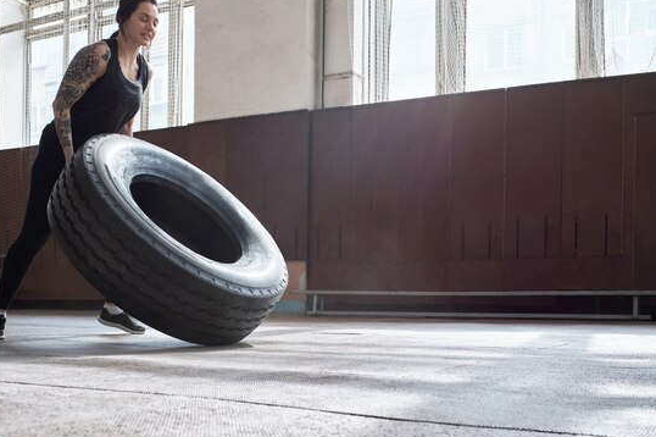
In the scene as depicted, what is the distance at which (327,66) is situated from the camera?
6488mm

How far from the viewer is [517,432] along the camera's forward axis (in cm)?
107

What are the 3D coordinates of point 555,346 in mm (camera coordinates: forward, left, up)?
(2726, -776, -434)

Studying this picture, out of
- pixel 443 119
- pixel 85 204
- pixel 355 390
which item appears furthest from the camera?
pixel 443 119

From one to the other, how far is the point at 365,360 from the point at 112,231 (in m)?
0.77

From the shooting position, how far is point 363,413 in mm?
1199

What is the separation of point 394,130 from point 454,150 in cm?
51

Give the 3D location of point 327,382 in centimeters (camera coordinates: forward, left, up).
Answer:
(159, 0, -33)

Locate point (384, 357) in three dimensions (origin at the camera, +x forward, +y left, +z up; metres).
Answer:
(2.21, -0.16, -0.38)

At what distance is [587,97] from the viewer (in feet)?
17.4

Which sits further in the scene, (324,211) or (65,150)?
(324,211)

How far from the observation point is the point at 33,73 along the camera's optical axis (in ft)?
29.5

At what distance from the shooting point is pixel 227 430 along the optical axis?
3.50 feet

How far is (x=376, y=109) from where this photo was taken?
19.8 ft

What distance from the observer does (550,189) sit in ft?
17.4

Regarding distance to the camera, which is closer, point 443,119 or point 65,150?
point 65,150

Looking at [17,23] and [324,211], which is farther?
[17,23]

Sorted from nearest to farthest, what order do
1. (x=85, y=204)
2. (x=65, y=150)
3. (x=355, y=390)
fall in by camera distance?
(x=355, y=390)
(x=85, y=204)
(x=65, y=150)

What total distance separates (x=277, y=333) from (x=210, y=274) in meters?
1.23

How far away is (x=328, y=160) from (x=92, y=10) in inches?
150

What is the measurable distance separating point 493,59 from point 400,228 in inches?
55.2

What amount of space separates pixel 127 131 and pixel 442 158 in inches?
118

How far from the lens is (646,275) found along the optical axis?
16.4 feet
